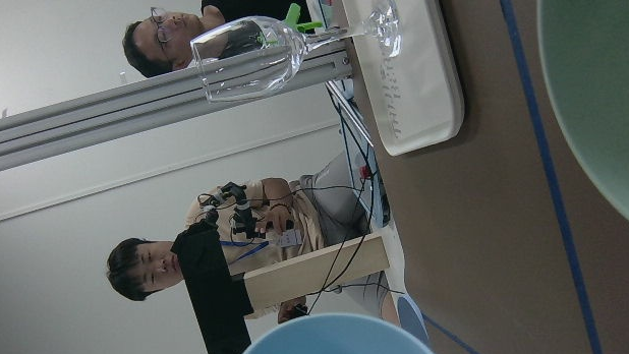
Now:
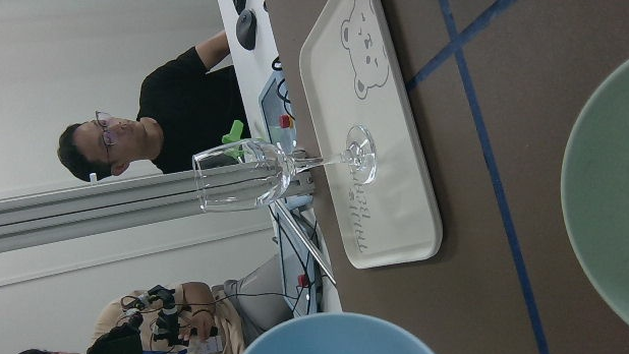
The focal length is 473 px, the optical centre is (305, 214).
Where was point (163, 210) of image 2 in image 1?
[193, 106]
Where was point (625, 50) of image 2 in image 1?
out of view
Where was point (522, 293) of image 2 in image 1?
[544, 173]
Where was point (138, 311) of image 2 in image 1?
[214, 208]
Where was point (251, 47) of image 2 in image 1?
out of view
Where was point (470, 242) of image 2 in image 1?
[492, 116]
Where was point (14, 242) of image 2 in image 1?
[59, 148]
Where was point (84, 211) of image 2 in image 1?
[118, 113]
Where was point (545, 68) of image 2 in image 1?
out of view
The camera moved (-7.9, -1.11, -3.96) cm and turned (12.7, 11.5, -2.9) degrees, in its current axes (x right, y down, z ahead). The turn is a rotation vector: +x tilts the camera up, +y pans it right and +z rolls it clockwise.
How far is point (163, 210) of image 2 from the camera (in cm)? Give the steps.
Match in image 1: (193, 106)
Lens distortion: small
With the camera's turn undone = (193, 106) rotated by (-12.7, -11.5, 2.9) degrees = (94, 201)
Parallax in x = 94 - 163 = -69 px
Pixels from centre = 94 - 305 = -211 px
Depth = (focal length * move right - pixels from centre * move ahead) / parallax = (473 * (-7.9) - (-211) * (-3.96)) / (-69) = (-3736.7 - 835.56) / (-69) = -4572.26 / (-69) = 66.3 cm
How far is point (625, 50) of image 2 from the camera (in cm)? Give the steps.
Match in image 1: out of view, so can't triangulate
Depth by eye: about 25.7 cm
